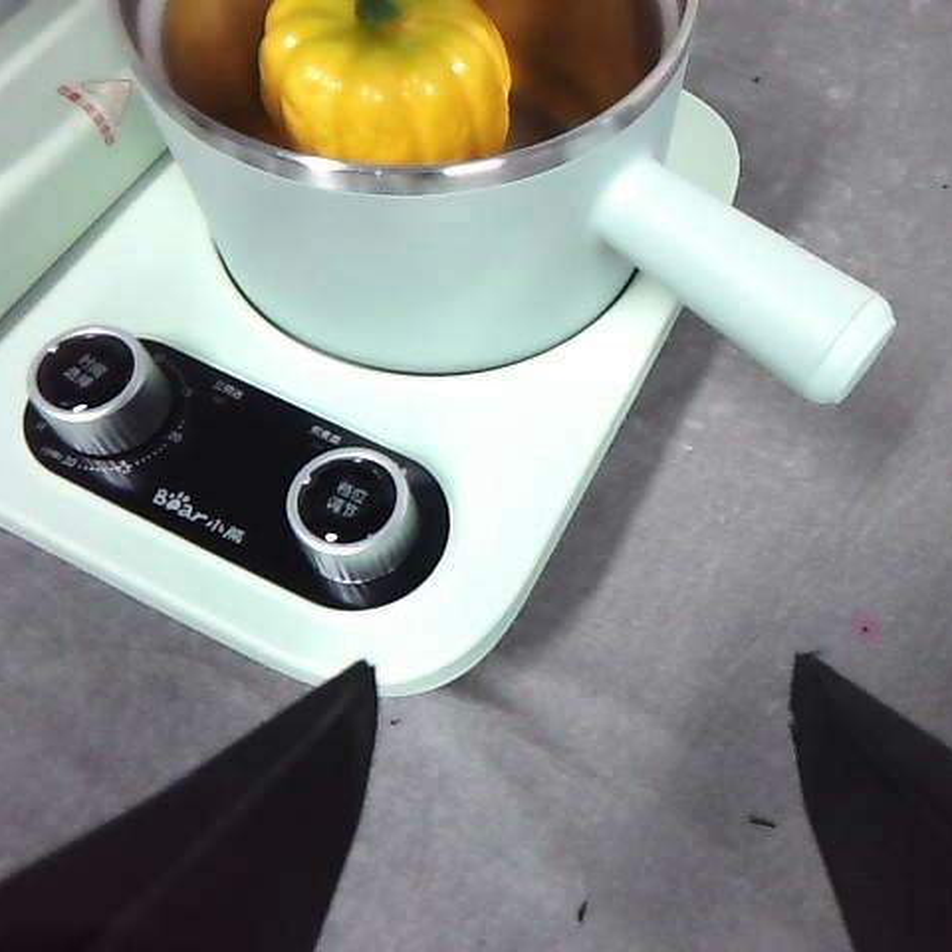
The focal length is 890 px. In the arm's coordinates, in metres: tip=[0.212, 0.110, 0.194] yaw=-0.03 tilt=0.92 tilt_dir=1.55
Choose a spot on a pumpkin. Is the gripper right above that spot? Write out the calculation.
Pumpkin: at (387, 76)
Where the gripper would land: (583, 870)
Offset right in the image ≈ -0.061 m
Offset up in the image ≈ 0.208 m
Image right, in the arm's axes = (cos(yaw), sin(yaw)) = (cos(-0.03), sin(-0.03)) = (1.000, -0.030)
Image up, in the arm's axes = (-sin(yaw), cos(yaw)) = (0.030, 1.000)
Move = offset right · image right + offset up · image up = -0.061 · (1.000, -0.030) + 0.208 · (0.030, 1.000) = (-0.055, 0.210) m
Goal = tip + move = (0.212, 0.110) + (-0.055, 0.210) = (0.157, 0.320) m
Distance to move = √((-0.055)² + 0.210²) = 0.217 m
Lined up (within 0.02 m)? 0.217 ≥ 0.02, so no
